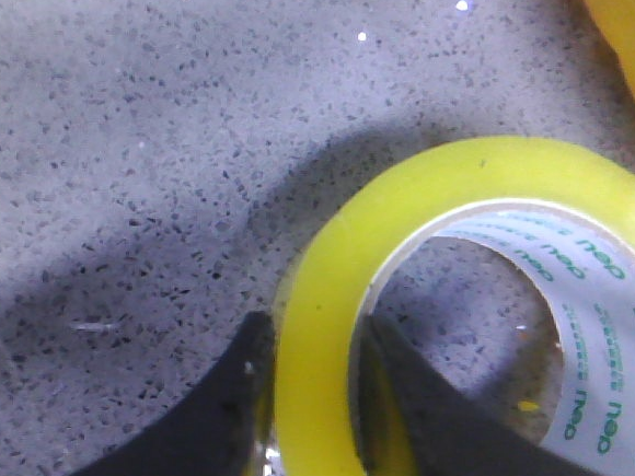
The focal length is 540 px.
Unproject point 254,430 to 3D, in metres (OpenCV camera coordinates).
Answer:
(-0.008, 0.024, 0.069)

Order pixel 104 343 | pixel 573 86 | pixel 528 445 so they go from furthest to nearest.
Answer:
pixel 573 86 → pixel 104 343 → pixel 528 445

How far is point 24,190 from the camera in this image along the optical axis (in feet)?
0.470

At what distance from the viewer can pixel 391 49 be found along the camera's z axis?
177mm

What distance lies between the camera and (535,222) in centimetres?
13.4

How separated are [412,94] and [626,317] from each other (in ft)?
0.298

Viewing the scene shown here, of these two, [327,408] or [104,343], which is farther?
[104,343]

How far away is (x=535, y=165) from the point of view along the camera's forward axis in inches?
4.90

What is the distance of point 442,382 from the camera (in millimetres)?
85

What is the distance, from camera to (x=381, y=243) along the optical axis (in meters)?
0.116

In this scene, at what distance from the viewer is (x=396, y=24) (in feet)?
0.583

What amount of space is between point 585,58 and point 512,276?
3.41 inches

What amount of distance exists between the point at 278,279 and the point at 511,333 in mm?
78

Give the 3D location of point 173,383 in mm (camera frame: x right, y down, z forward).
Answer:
(-39, 40, 149)

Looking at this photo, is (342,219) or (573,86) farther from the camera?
(573,86)

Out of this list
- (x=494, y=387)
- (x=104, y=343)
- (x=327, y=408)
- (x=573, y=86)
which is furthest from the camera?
(x=573, y=86)

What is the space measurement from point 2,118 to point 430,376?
12.8 cm

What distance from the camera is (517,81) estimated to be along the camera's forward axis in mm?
188

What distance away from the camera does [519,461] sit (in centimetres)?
6.1

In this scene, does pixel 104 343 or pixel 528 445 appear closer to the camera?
pixel 528 445

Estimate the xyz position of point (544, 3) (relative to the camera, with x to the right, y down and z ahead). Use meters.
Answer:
(0.082, -0.084, 0.194)
